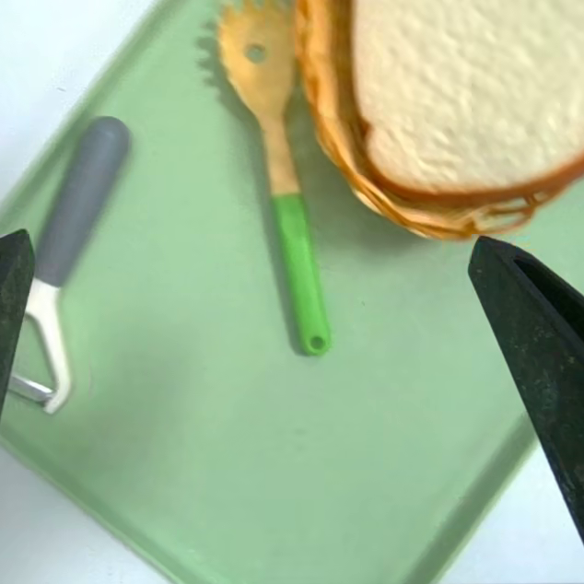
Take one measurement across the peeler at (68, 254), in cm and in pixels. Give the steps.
True span: about 14.3 cm
Edges: (34, 401), (102, 117)
Span in the image = sqrt((102 - 34)^2 + (401 - 117)^2) = 292 px
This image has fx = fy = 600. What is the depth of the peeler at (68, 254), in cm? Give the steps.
Distance from the camera = focal length * true span / span in the image = 600 * 14.3 / 292 = 29.4 cm
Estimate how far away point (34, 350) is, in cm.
29.7
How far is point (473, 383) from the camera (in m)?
0.281
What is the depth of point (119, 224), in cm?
29.9
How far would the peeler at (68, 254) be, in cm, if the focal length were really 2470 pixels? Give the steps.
Distance from the camera = focal length * true span / span in the image = 2470 * 14.3 / 292 = 121.0 cm
